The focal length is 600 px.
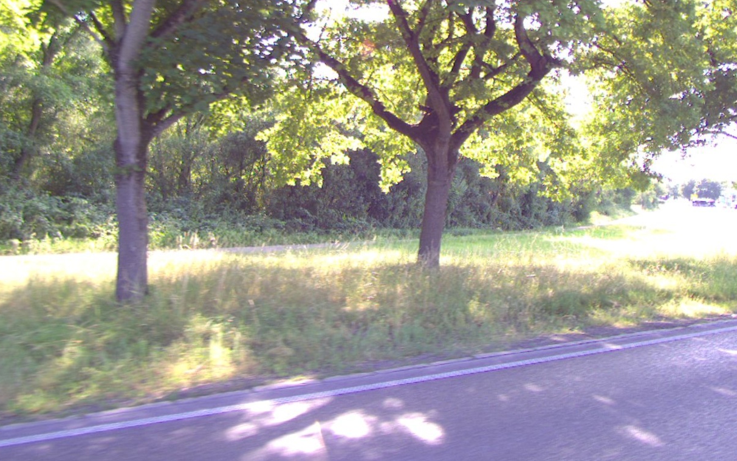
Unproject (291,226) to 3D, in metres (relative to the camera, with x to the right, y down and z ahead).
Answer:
(-3.81, -0.19, 29.41)

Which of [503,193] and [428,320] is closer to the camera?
[428,320]

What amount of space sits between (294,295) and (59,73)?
25441 millimetres

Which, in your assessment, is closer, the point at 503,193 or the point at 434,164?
the point at 434,164

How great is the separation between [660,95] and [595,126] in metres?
7.21

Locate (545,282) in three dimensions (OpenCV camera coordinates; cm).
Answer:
(311, 87, 1064)

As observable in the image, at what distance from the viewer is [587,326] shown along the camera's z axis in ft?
28.0

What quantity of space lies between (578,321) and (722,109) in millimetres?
17091

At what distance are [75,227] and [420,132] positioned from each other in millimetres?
13379

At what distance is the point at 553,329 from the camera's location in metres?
8.03

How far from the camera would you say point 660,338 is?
7.48 m

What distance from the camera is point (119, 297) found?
27.7 feet

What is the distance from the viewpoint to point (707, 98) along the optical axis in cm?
2133

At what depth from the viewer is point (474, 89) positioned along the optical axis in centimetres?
1295

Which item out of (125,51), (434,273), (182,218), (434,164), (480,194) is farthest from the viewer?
(480,194)

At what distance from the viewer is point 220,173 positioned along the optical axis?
3101 centimetres

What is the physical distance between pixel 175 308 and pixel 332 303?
2.42 m

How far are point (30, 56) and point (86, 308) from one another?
2658cm

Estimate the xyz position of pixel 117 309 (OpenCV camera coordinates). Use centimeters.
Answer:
(-324, 98, 767)

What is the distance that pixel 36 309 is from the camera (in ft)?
25.8

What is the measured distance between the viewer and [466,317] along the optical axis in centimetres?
849

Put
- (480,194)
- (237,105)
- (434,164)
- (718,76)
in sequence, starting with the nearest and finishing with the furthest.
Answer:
1. (237,105)
2. (434,164)
3. (718,76)
4. (480,194)

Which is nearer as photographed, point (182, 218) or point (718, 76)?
point (718, 76)
